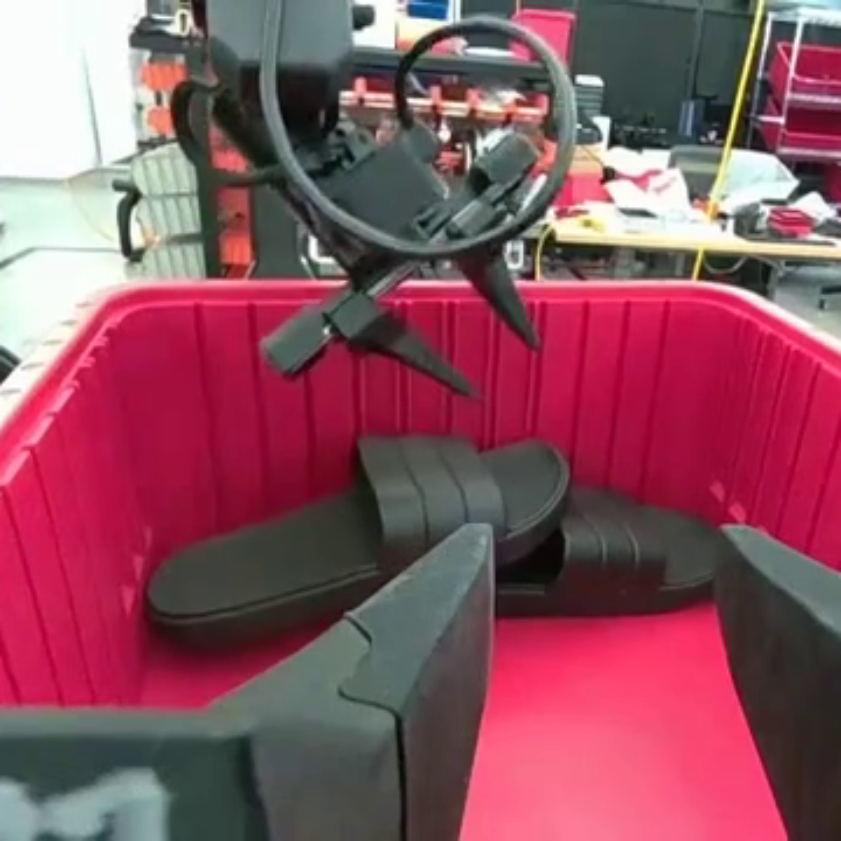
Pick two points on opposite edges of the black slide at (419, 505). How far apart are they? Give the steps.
Real size ≈ 26.5 cm
Opposite edges: (149, 585), (566, 463)
Size in pixels = √((566 − 149)² + (585 − 463)²) = 434 px
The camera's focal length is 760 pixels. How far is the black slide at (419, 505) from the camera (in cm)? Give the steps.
Depth = focal length × real size / size in pixels = 760 × 26.5 / 434 = 46.4 cm
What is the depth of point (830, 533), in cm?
44.6
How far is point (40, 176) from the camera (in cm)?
504.8
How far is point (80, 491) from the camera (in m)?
0.335
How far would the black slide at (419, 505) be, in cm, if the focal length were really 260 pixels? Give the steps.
Depth = focal length × real size / size in pixels = 260 × 26.5 / 434 = 15.9 cm
